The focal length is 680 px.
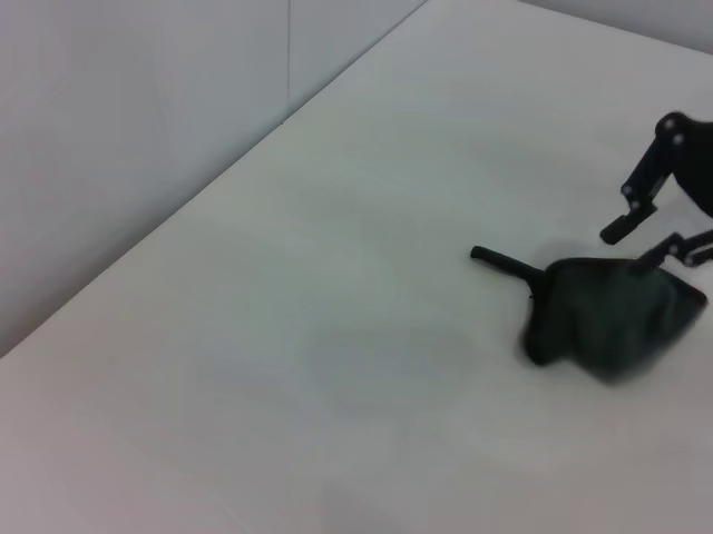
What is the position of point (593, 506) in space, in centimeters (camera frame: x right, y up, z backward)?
(12.6, -12.3, -35.5)

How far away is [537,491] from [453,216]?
0.222 meters

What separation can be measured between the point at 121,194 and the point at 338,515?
0.254 m

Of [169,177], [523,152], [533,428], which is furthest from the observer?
[523,152]

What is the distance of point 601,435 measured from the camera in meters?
0.387

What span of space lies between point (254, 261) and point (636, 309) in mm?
246

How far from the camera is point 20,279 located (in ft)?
1.344

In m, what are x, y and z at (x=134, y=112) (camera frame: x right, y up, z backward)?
(-0.136, 0.100, -0.431)

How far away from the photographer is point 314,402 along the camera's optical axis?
15.21 inches

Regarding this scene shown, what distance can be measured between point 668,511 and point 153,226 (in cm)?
37.4

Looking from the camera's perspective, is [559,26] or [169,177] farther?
[559,26]

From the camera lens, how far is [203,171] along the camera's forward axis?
0.524m

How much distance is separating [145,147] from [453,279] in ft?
0.742

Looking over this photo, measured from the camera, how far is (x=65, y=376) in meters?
0.385

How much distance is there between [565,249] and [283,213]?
0.208 m

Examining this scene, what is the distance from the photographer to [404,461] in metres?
0.364

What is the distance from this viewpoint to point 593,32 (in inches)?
29.93

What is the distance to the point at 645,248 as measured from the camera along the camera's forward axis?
504 millimetres

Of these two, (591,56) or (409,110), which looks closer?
(409,110)

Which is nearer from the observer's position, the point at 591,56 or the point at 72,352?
the point at 72,352

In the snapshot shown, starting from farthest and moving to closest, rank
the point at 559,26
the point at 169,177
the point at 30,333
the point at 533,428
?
the point at 559,26, the point at 169,177, the point at 30,333, the point at 533,428

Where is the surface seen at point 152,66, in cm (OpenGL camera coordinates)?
(-12.3, 12.8, -42.7)

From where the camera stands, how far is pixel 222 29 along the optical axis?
471 mm
